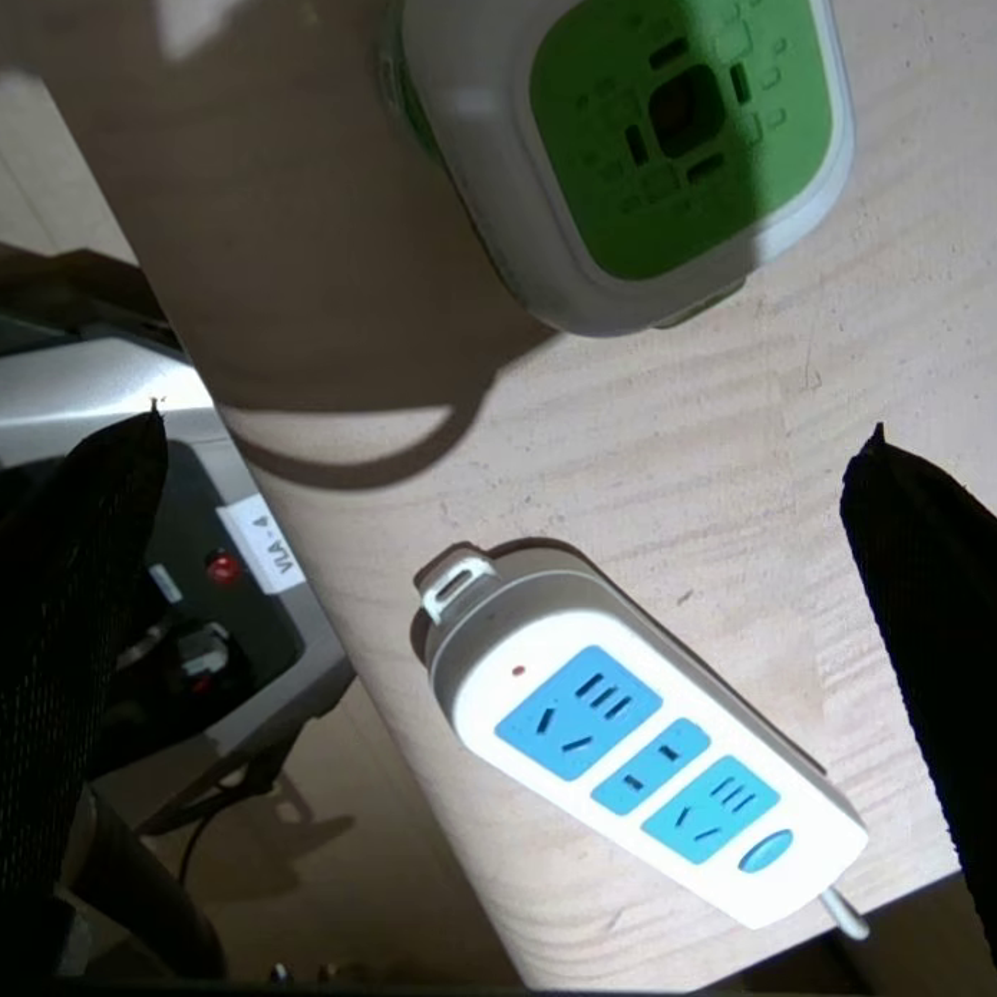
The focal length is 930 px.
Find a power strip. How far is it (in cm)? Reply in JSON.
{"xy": [581, 700], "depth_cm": 23.1}
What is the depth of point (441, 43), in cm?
10.6
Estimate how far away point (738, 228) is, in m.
0.120
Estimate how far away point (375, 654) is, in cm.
24.8
